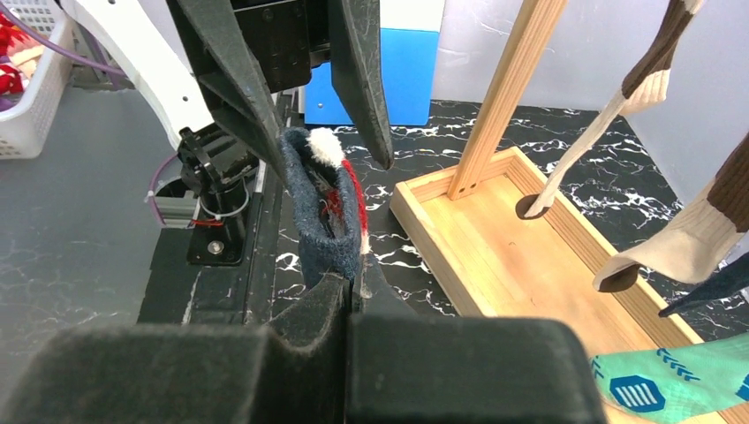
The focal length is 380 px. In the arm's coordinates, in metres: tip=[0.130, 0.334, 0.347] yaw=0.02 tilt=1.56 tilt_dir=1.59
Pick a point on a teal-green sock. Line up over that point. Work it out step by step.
Teal-green sock: pixel (669, 384)
Spot straight below the gripper: (355, 261)
Error right in the image ≈ 0.338 m
Error up in the image ≈ 0.023 m (as if seen from straight overhead; perspective puts the point's pixel below the landing spot)
Image right, in the arm's axes = (cos(yaw), sin(yaw)) = (cos(0.02), sin(0.02)) = (1.000, 0.020)
Image up, in the arm's axes = (-sin(yaw), cos(yaw)) = (-0.020, 1.000)
Move = error right × image right + error up × image up = 0.338 × (1.000, 0.020) + 0.023 × (-0.020, 1.000) = (0.338, 0.030) m
Goal = tip + move = (0.130, 0.334) + (0.338, 0.030) = (0.468, 0.364) m
Distance to move = √(0.338² + 0.030²) = 0.339 m
Lined up already (within 0.02 m)? 0.339 ≥ 0.02, so no
